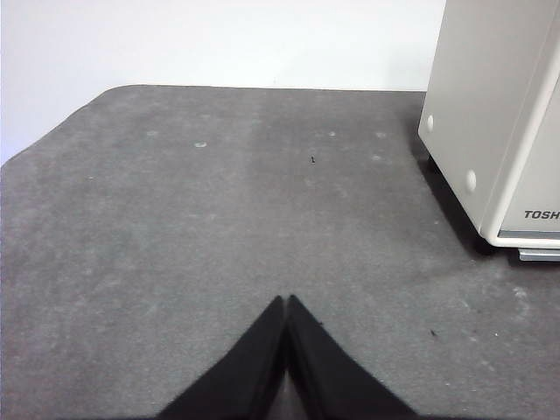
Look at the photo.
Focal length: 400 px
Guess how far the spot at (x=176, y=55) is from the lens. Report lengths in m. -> ~0.682 metres
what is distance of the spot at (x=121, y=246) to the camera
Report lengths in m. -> ~0.334 metres
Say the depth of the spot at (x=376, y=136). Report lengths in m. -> ~0.540 metres
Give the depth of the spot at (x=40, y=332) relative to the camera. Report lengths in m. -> ~0.259 metres
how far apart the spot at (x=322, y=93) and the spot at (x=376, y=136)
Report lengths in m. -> ~0.195 metres
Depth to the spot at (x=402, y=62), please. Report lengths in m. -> ~0.677 metres
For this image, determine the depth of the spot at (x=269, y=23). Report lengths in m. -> ~0.647 metres
